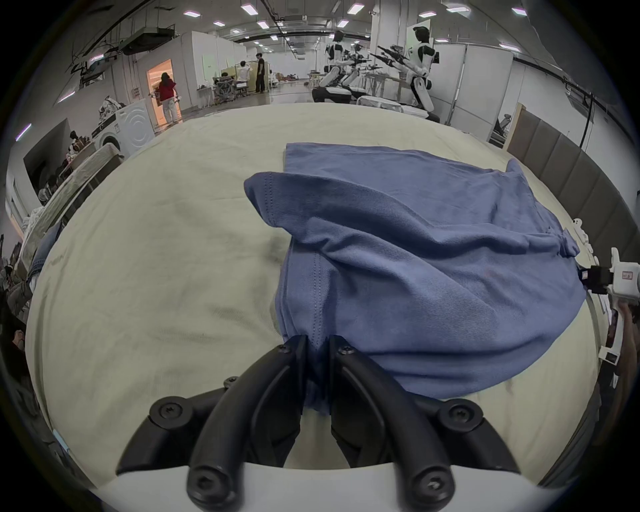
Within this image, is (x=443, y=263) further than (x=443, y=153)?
No

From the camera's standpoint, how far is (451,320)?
96 mm

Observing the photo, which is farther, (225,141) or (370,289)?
(225,141)

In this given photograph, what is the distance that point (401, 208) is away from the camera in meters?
0.132

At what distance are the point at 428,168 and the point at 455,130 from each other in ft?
2.701

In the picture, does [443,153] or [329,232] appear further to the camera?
[443,153]

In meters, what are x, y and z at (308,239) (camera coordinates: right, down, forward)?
(-0.008, -0.012, 0.131)

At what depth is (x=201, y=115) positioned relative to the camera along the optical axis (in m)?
3.358

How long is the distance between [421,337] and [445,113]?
3.932 meters

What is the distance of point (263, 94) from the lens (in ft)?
14.499

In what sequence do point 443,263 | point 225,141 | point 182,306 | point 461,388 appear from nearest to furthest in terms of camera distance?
1. point 461,388
2. point 182,306
3. point 443,263
4. point 225,141

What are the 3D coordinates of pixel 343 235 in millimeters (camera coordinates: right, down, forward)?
(15, -15, 127)

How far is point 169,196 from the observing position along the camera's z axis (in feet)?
0.629

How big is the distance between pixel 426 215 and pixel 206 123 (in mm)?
754

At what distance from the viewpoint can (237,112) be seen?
1.829ft

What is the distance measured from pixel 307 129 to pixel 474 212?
0.341m

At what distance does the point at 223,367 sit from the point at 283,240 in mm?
99

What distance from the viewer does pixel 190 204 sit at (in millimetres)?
176

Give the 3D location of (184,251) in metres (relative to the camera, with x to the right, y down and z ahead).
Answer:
(-0.117, -0.005, 0.137)

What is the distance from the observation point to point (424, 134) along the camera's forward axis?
15.74 inches

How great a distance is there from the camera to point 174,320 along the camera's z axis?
10.1 centimetres

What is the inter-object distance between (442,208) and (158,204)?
347 millimetres

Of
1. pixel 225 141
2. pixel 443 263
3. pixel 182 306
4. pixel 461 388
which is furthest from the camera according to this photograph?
pixel 225 141
